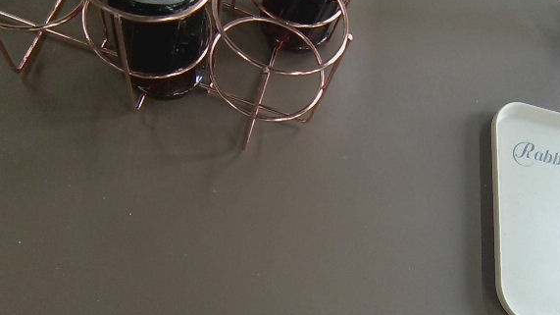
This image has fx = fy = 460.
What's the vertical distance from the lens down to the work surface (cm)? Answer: 35.1 centimeters
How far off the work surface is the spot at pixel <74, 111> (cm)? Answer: 0.0 centimeters
